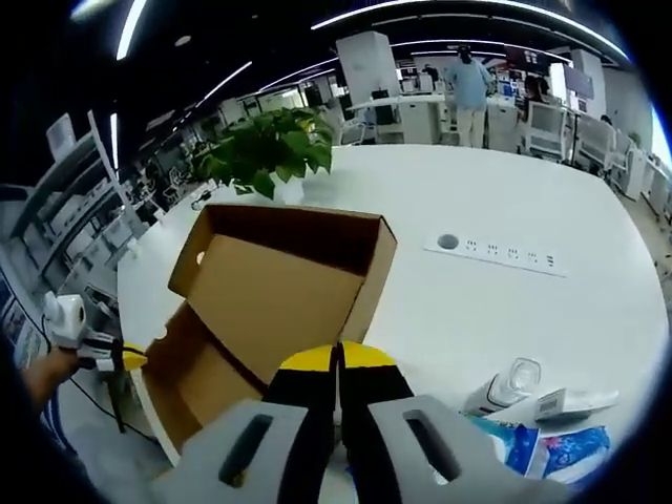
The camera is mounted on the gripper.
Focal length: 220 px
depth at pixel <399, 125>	387.2 centimeters.
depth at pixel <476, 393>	17.5 centimeters.
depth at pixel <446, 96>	191.1 centimeters.
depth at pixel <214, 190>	112.1 centimeters.
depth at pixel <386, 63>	371.6 centimeters.
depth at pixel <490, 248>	32.5 centimeters.
